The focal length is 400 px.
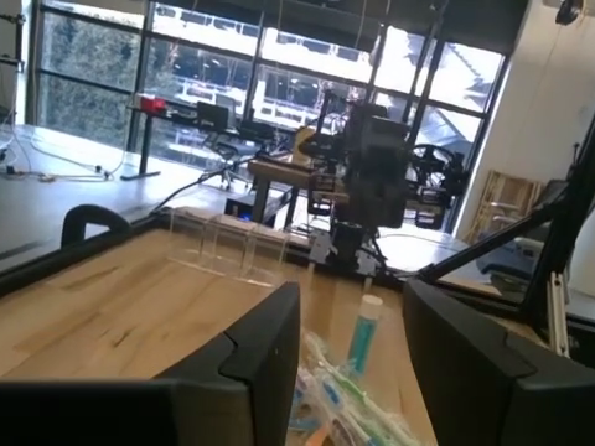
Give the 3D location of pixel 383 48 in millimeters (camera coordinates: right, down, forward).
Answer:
(837, -1685, 3846)

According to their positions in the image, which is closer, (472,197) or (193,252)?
(193,252)

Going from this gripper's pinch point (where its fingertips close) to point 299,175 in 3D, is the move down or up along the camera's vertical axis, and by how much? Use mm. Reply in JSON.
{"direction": "up", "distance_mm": 249}

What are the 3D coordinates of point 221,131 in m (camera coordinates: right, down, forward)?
(-0.756, -0.910, 4.069)

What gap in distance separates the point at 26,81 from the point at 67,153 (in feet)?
2.94

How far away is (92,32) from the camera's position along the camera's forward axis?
14.063 feet

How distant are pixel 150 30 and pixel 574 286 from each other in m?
4.93

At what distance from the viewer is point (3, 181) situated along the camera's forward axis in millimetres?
3425

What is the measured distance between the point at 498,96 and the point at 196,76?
3020 millimetres

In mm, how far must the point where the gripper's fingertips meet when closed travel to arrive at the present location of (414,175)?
445

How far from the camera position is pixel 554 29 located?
358.3cm

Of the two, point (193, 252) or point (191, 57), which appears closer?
point (193, 252)

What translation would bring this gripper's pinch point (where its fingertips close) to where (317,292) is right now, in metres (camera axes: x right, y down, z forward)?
(0.018, 0.094, 0.542)

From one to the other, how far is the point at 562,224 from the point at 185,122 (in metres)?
3.85

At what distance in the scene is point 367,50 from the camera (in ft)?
12.58

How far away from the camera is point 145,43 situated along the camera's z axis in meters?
4.19

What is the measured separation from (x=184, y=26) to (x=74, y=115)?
1585 mm

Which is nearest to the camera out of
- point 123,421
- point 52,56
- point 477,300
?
point 123,421

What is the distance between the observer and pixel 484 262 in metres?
2.39

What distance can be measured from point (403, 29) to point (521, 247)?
2.44 meters

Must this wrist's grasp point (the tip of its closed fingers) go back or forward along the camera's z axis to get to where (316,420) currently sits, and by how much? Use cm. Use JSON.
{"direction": "forward", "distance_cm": 24.2}

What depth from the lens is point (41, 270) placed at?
50.5 cm

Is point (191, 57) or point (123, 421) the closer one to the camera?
point (123, 421)

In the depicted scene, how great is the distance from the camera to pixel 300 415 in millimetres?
357

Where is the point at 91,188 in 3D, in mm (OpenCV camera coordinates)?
(-1896, -313, 3796)

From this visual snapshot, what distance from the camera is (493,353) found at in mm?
64

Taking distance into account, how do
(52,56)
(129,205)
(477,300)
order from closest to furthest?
(477,300) < (129,205) < (52,56)
